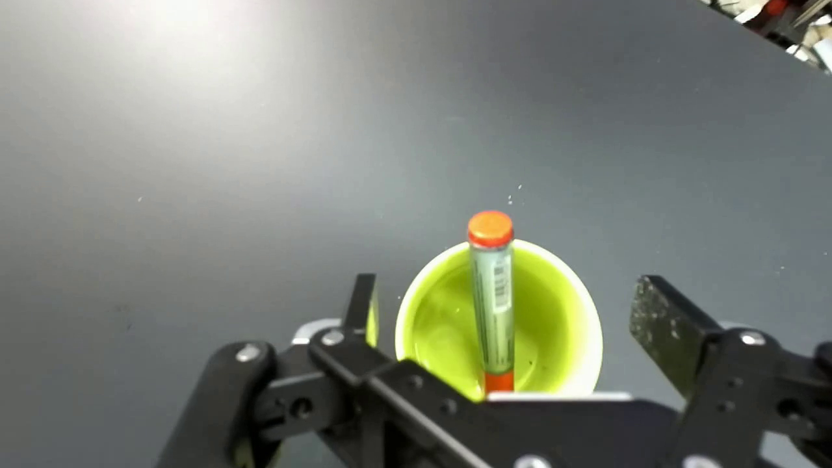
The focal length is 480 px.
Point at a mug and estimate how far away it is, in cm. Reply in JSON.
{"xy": [571, 305], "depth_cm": 21.0}
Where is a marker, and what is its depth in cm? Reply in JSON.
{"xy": [494, 305], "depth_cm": 20.4}
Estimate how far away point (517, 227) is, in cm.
31.0
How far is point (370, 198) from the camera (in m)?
0.32
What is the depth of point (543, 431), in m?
0.09
